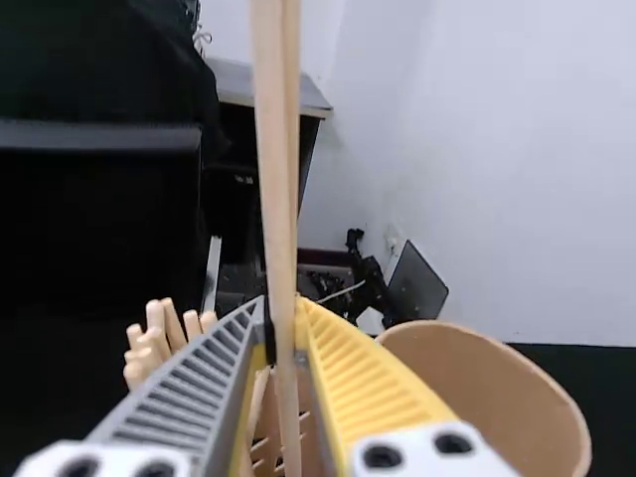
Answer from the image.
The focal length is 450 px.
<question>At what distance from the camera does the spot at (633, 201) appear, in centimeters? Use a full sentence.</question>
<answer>Looking through the camera, the spot at (633, 201) is about 51.2 centimeters away.</answer>
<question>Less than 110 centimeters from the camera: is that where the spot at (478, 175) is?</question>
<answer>yes</answer>
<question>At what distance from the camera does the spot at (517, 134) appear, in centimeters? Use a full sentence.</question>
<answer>Looking through the camera, the spot at (517, 134) is about 70.0 centimeters away.</answer>
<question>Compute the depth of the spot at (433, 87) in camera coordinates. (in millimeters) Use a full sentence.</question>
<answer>The spot at (433, 87) is at a depth of 927 millimeters.</answer>
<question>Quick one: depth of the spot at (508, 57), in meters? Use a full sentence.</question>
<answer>In this image, the depth of the spot at (508, 57) is roughly 0.731 meters.</answer>
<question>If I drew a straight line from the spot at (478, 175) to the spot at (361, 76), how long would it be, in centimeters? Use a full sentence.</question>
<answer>The spot at (361, 76) lies at a distance from the spot at (478, 175) of about 58.5 centimeters.</answer>
